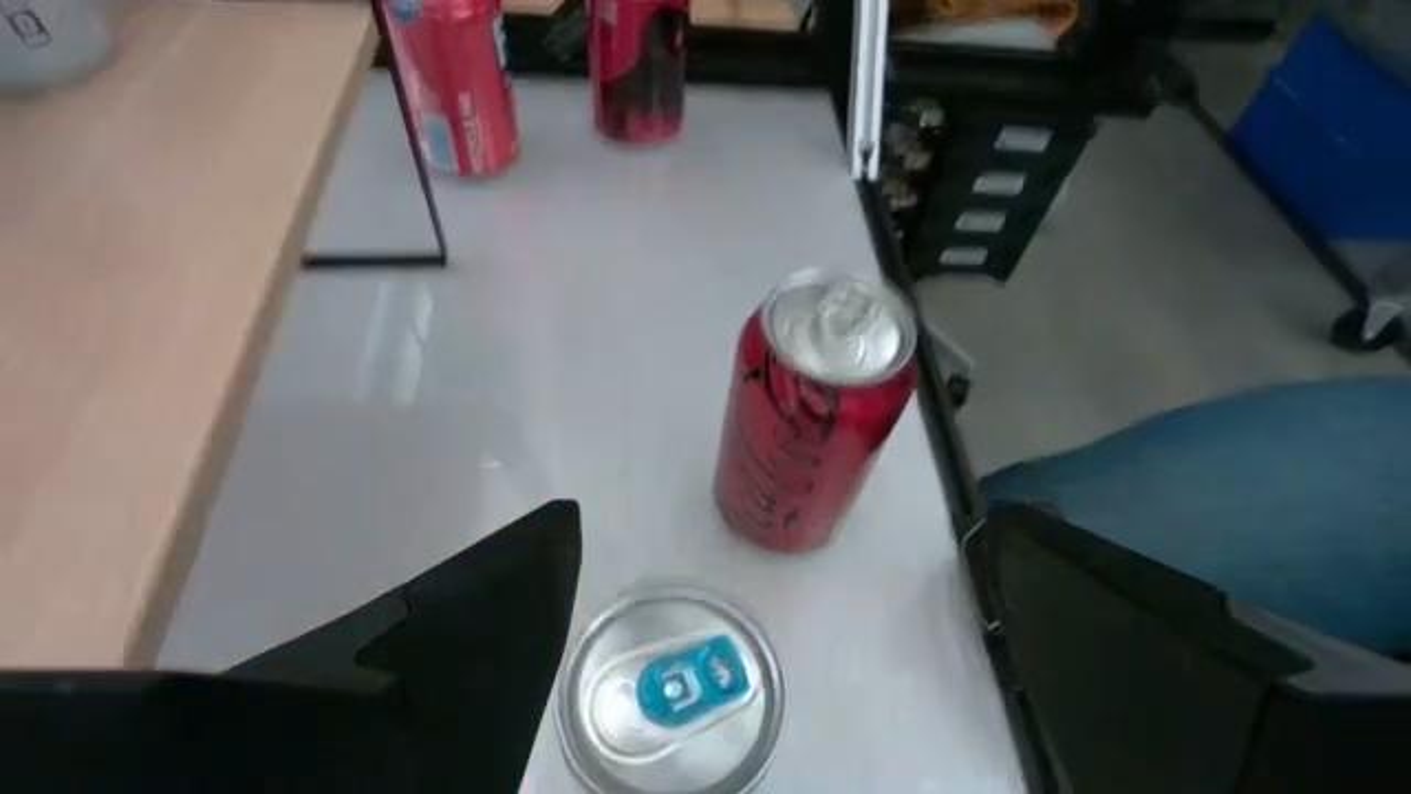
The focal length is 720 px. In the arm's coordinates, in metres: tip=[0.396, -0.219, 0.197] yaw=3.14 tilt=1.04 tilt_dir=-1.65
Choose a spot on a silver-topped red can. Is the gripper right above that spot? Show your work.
Silver-topped red can: pixel (810, 437)
Where the gripper would land: (723, 670)
Error right in the image ≈ 0.036 m
Error up in the image ≈ 0.093 m
Image right, in the arm's axes = (cos(yaw), sin(yaw)) = (cos(3.14), sin(3.14)) = (-1.000, 0.002)
Image up, in the arm's axes = (-sin(yaw), cos(yaw)) = (-0.002, -1.000)
Move = error right * image right + error up * image up = 0.036 * (-1.000, 0.002) + 0.093 * (-0.002, -1.000) = (-0.036, -0.093) m
Target = tip + move = (0.396, -0.219) + (-0.036, -0.093) = (0.360, -0.312) m
Distance to move = sqrt((-0.036)^2 + (-0.093)^2) = 0.100 m
Lined up (within 0.02 m)? 0.100 >= 0.02, so no
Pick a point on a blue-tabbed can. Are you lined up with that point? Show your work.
Blue-tabbed can: pixel (669, 684)
Where the gripper would land: (723, 670)
Error right in the image ≈ -0.012 m
Error up in the image ≈ -0.003 m
Image right, in the arm's axes = (cos(yaw), sin(yaw)) = (cos(3.14), sin(3.14)) = (-1.000, 0.002)
Image up, in the arm's axes = (-sin(yaw), cos(yaw)) = (-0.002, -1.000)
Move = error right * image right + error up * image up = -0.012 * (-1.000, 0.002) + (-0.003) * (-0.002, -1.000) = (0.012, 0.003) m
Target = tip + move = (0.396, -0.219) + (0.012, 0.003) = (0.408, -0.216) m
Distance to move = sqrt(0.012^2 + 0.003^2) = 0.012 m
Lined up (within 0.02 m)? 0.012 < 0.02, so yes
